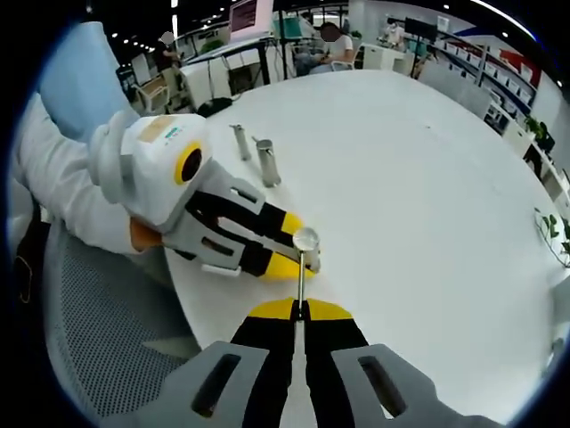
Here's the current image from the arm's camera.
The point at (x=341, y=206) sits 228 millimetres from the camera.
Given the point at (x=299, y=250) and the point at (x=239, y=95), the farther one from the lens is the point at (x=239, y=95).
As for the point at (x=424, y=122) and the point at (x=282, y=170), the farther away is the point at (x=424, y=122).
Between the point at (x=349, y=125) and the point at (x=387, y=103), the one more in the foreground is the point at (x=349, y=125).
